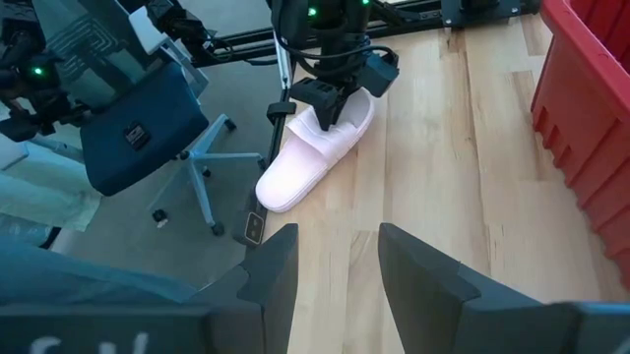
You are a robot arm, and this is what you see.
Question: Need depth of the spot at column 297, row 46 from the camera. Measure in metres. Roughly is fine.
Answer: 0.39m.

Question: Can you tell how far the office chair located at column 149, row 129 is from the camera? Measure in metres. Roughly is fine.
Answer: 1.17m.

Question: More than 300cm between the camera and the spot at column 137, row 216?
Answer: No.

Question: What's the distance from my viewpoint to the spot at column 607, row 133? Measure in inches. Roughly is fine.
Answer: 12in.

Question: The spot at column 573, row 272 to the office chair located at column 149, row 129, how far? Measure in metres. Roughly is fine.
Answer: 1.25m.

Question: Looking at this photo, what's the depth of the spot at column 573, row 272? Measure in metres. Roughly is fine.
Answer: 0.38m.

